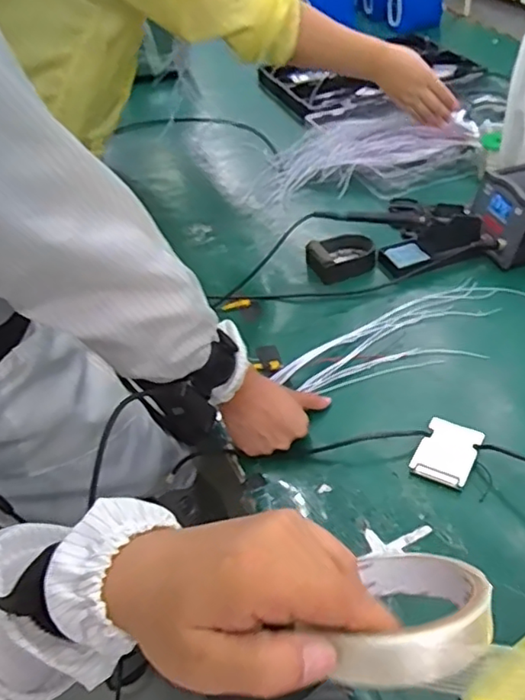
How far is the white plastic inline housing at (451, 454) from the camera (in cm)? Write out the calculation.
Edge pixels: (457, 424), (433, 481)
Real span ≈ 7.0 cm
Apparent span = √((457 - 433)² + (481 - 424)²) = 62 px
Focal length ≈ 590 px
Distance = focal length × real span / apparent span = 590 × 7.0 / 62 = 66.6 cm
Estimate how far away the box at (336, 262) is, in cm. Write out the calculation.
Edge pixels: (307, 265), (376, 252)
Real span ≈ 11.0 cm
Apparent span = √((376 - 307)² + (265 - 252)²) = 70 px
Distance = focal length × real span / apparent span = 590 × 11.0 / 70 = 92.7 cm
